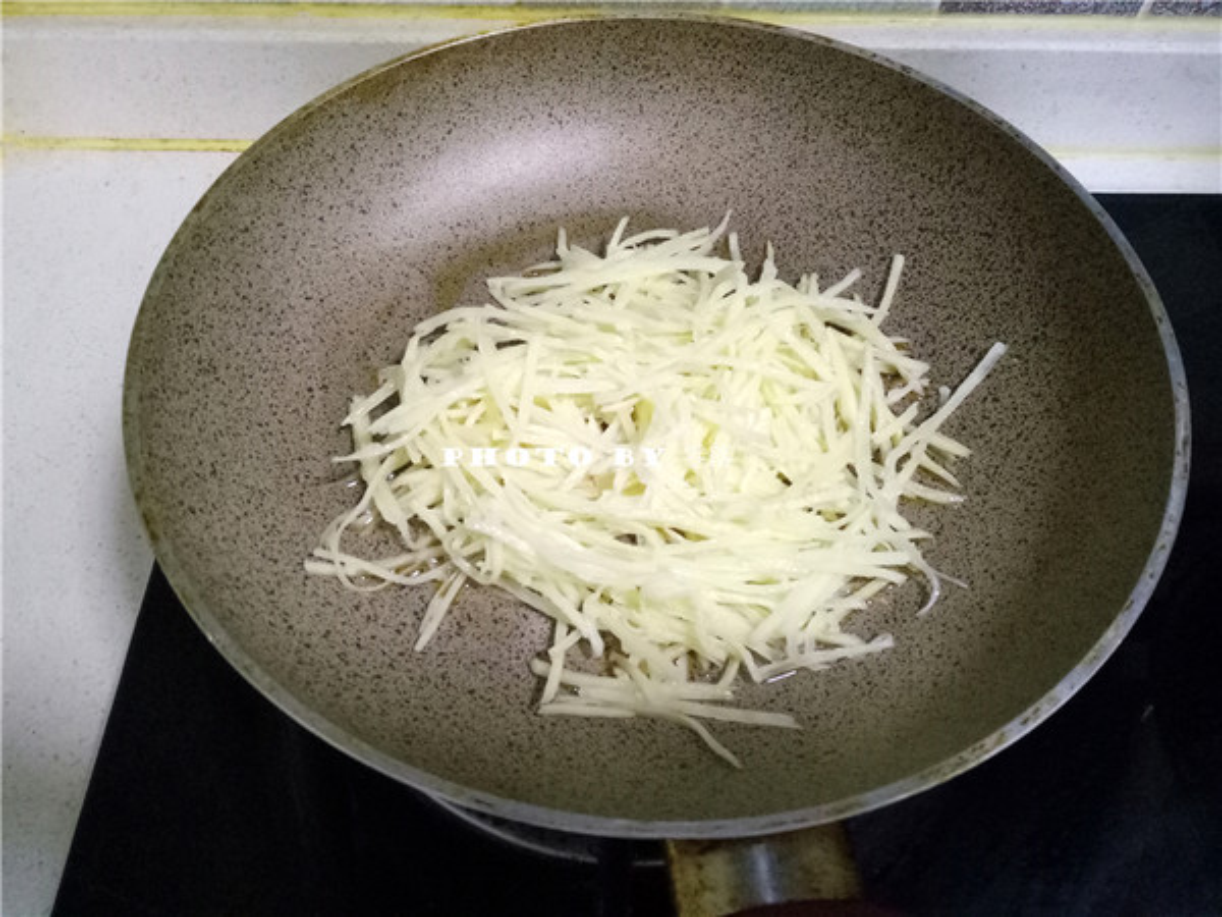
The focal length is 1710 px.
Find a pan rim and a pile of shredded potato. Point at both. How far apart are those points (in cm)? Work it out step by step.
Pan rim: pixel (750, 820), depth ~ 42.6 cm
Pile of shredded potato: pixel (654, 471), depth ~ 51.2 cm
Gap across the image ~ 8.9 cm
Depth gap = 51.2 - 42.6 = 8.6 cm
Distance = sqrt(gap across the image**2 + depth gap**2) = sqrt(8.9**2 + 8.6**2) = 12.4 cm
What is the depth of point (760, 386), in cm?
53.5
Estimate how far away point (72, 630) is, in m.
0.55
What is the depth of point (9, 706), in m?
0.54
